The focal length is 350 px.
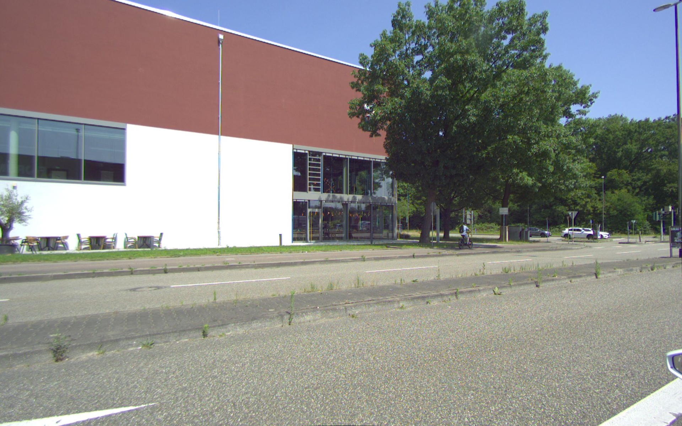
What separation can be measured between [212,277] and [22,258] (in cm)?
804

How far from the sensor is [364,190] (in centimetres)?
3572

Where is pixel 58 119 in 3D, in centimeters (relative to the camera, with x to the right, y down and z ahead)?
(-1576, -513, 1933)

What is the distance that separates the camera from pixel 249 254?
588 inches

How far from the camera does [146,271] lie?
450 inches

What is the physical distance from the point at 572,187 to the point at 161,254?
40.7m

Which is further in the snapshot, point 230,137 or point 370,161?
point 370,161

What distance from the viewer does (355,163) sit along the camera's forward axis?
110 feet

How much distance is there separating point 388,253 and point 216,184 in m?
13.3

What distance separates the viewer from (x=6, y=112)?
59.9ft

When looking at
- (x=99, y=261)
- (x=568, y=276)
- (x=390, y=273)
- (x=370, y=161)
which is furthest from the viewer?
(x=370, y=161)

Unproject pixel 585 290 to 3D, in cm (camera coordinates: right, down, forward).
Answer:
(495, 148, 716)

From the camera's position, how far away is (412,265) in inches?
480

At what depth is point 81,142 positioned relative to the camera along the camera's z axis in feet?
65.4

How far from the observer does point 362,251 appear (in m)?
16.6

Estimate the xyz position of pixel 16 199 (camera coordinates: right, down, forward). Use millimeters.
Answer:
(-17264, -805, 18480)

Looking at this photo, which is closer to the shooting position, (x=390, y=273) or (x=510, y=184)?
(x=390, y=273)

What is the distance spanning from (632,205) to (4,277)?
8066 centimetres

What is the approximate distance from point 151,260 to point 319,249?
24.9 ft

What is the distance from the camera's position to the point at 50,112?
62.8 feet

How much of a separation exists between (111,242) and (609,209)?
3009 inches

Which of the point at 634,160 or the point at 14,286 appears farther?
the point at 634,160

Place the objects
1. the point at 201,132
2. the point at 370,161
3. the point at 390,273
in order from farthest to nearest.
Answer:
the point at 370,161
the point at 201,132
the point at 390,273
